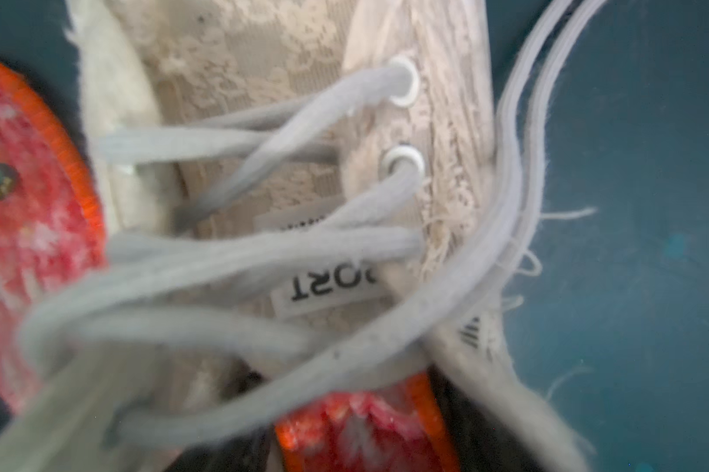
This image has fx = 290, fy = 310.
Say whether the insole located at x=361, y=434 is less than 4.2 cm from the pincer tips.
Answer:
yes
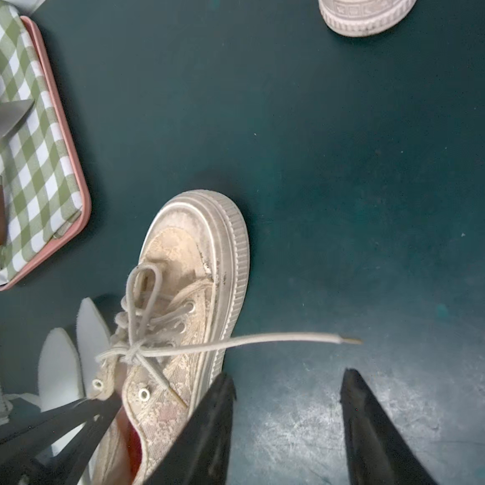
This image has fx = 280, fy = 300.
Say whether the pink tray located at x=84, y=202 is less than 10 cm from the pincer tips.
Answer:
no
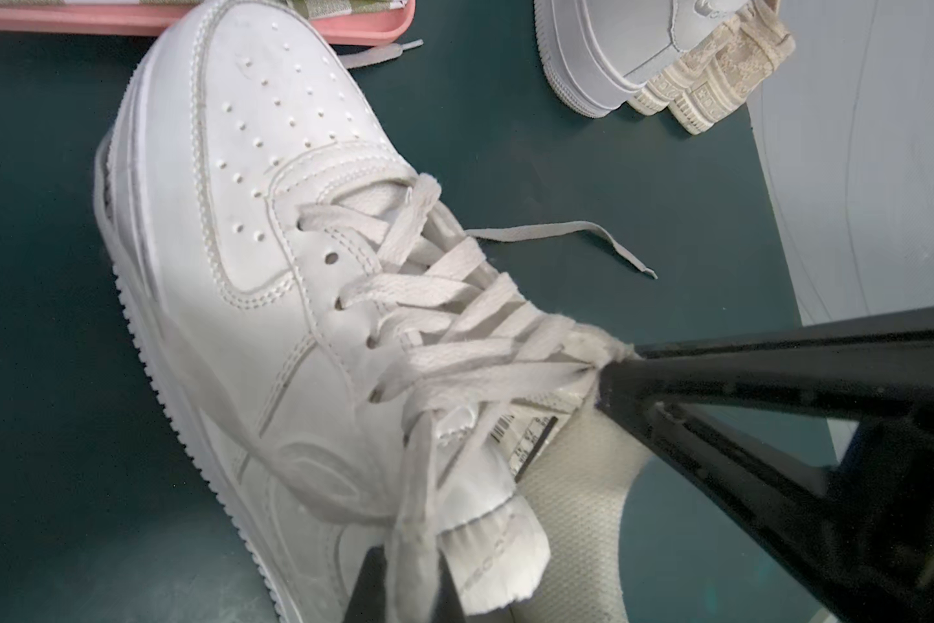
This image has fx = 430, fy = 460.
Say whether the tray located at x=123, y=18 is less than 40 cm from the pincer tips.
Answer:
yes
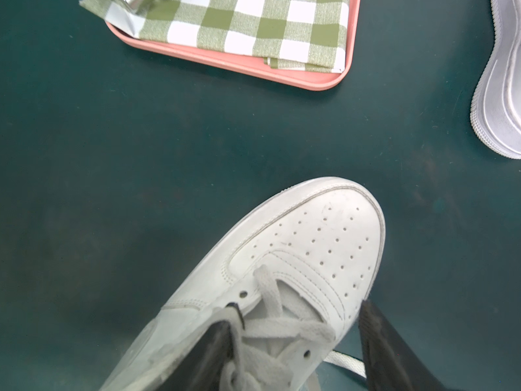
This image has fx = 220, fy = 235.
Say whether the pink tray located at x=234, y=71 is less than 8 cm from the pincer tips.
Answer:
no
